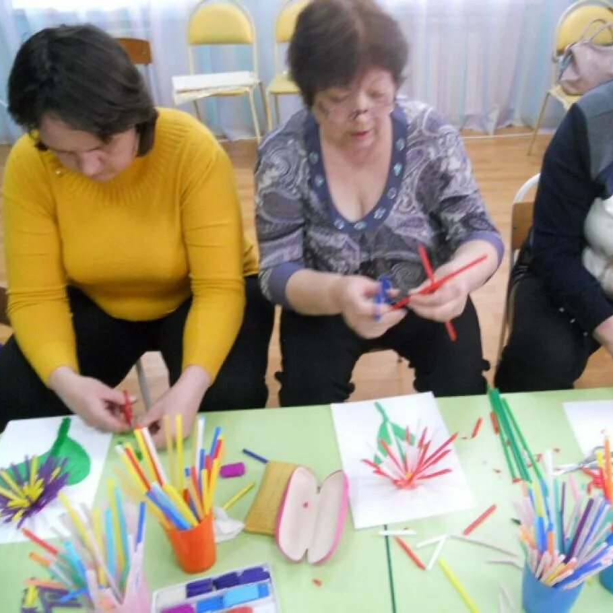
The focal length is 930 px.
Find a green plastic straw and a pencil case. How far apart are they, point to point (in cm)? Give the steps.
Green plastic straw: pixel (510, 436), depth ≈ 163.6 cm
Pencil case: pixel (312, 516), depth ≈ 149.6 cm
Difference across the image ≈ 35.5 cm
Depth difference = 163.6 - 149.6 = 14.0 cm
Total distance = sqrt(difference across the image^2 + depth difference^2) = sqrt(35.5^2 + 14.0^2) = 38.2 cm
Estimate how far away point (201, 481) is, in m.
1.371
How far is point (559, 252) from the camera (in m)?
2.088
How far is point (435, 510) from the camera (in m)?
1.508
